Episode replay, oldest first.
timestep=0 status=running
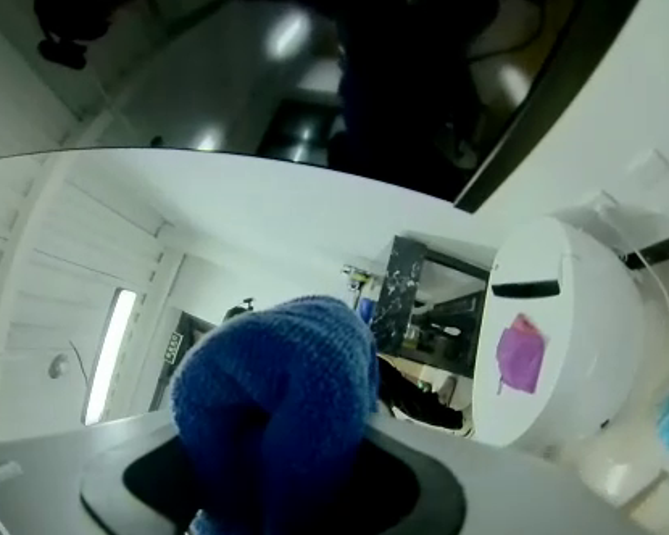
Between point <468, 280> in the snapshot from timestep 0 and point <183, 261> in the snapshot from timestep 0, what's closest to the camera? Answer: point <468, 280> in the snapshot from timestep 0
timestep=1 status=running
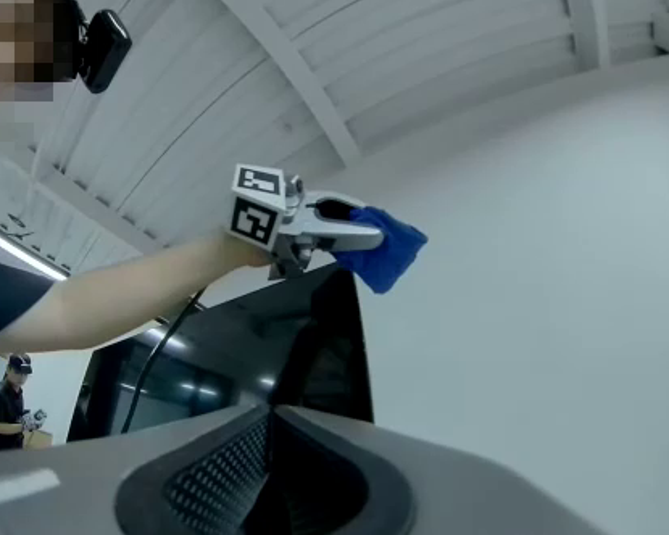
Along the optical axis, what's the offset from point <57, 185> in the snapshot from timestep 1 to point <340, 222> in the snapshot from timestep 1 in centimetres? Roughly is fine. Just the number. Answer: -78
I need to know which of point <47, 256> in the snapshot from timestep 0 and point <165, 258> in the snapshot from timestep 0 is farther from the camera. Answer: point <165, 258> in the snapshot from timestep 0
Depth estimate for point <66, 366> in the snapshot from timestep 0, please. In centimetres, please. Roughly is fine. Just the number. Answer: 96
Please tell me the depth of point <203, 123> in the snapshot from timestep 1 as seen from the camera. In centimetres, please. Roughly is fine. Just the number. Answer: 121
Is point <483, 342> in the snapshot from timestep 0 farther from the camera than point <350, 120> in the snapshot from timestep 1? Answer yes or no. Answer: no
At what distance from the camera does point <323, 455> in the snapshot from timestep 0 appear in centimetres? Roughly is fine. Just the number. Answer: 6
